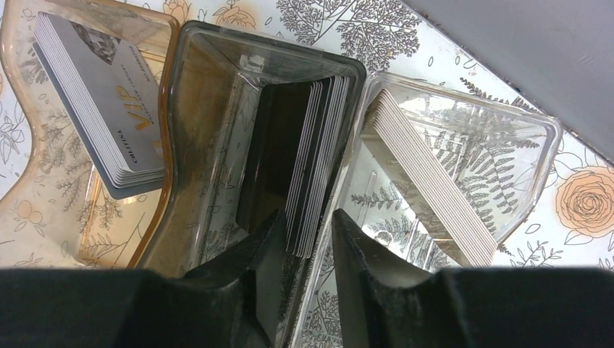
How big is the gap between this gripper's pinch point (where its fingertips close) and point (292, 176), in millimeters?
20

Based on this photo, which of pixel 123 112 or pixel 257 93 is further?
pixel 257 93

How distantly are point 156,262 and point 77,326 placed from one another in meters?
0.147

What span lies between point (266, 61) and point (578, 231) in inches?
8.06

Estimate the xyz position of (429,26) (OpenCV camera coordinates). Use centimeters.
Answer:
(7.1, -8.9, 18.4)

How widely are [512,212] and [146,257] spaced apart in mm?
207

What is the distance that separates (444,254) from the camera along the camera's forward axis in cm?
19.2

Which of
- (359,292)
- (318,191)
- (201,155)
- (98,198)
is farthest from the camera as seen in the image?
(98,198)

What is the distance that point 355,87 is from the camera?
0.123m

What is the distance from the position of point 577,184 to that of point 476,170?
0.059m

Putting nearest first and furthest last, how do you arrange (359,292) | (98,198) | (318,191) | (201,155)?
(359,292) < (318,191) < (201,155) < (98,198)

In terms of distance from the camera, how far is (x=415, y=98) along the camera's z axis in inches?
7.04

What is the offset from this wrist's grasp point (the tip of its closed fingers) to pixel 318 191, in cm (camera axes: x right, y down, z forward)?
(0.5, -1.2, -0.7)

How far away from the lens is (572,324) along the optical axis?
0.030 meters

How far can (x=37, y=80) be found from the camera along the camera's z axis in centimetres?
20.5

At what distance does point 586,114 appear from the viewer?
0.181m

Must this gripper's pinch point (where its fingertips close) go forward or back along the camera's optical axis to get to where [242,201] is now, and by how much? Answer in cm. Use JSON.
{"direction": "forward", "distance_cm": 4.8}

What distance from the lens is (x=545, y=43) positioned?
0.174 metres

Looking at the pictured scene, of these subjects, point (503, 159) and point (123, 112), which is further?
point (503, 159)

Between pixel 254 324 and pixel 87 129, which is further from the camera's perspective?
pixel 87 129

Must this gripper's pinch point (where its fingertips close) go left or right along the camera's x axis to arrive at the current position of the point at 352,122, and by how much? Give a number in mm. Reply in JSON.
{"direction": "right", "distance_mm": 18}

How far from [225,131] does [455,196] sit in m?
0.137

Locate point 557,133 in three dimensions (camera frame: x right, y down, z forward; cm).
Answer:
(14.6, -2.6, 18.3)

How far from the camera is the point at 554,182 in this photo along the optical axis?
0.185 metres

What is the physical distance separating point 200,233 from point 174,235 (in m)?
0.030

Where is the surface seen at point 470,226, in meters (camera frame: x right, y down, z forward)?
(0.067, 0.020, 0.130)

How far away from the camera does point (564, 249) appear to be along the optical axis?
18.7cm
